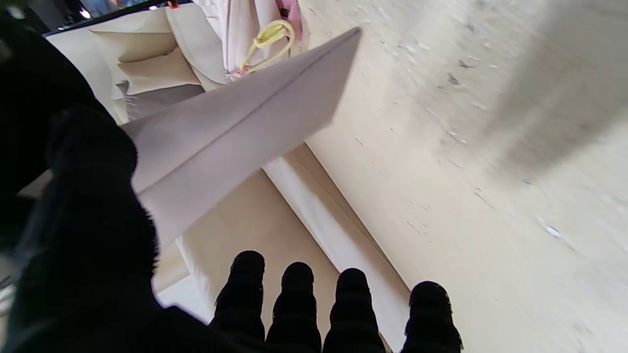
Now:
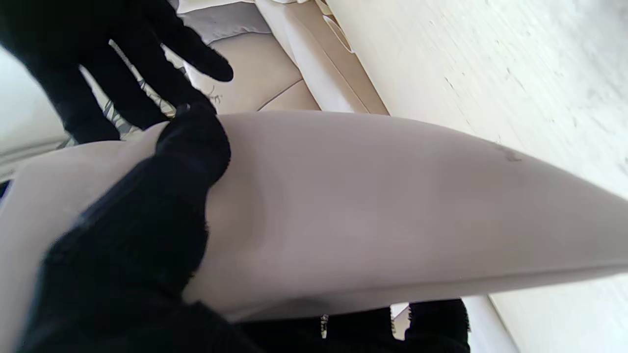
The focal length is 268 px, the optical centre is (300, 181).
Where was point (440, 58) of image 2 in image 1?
[351, 122]
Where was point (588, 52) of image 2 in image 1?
[434, 114]
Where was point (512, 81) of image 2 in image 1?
[399, 137]
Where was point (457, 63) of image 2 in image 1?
[363, 126]
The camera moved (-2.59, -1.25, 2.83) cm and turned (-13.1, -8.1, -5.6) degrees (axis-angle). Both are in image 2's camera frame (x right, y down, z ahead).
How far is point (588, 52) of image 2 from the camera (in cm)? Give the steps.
Same point in image 1: (434, 114)
Lens distortion: too large to triangulate
Estimated depth ≈ 15.4 cm
